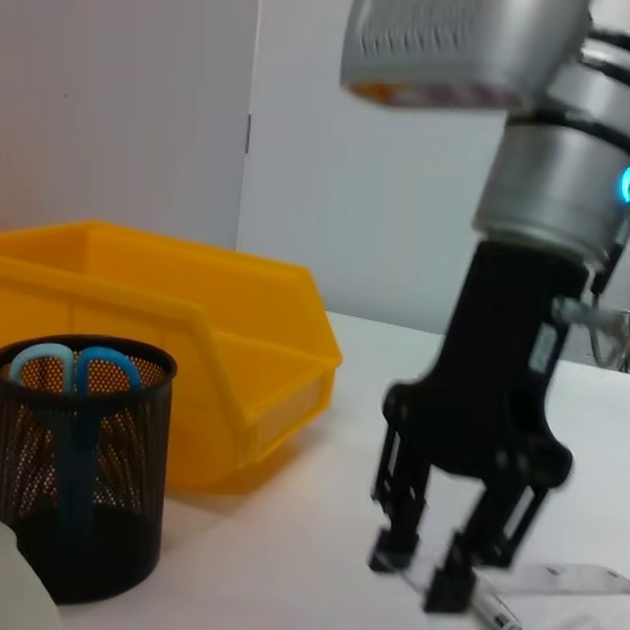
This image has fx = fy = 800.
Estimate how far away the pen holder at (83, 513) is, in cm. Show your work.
Actual size ≈ 13.0 cm
Edges: (87, 335), (87, 601)
Apparent size = 601 − 335 = 266 px
Depth = focal length × actual size / apparent size = 800 × 13.0 / 266 = 39.1 cm
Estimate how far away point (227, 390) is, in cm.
44.8
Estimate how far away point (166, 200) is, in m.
0.78
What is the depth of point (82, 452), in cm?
35.5
